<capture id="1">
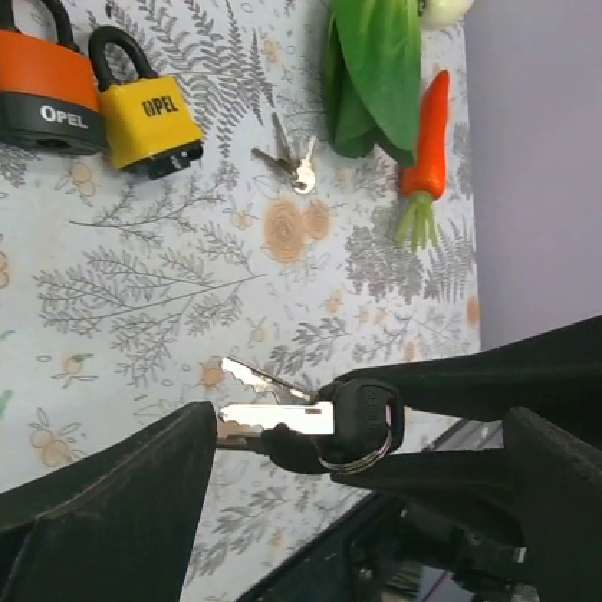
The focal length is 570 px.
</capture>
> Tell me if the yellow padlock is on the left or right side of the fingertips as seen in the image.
left
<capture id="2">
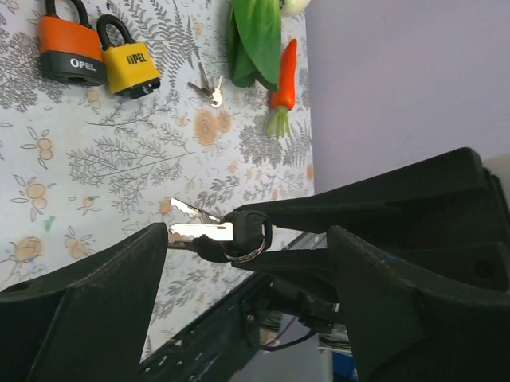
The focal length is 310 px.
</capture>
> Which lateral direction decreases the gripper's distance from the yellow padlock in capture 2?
left
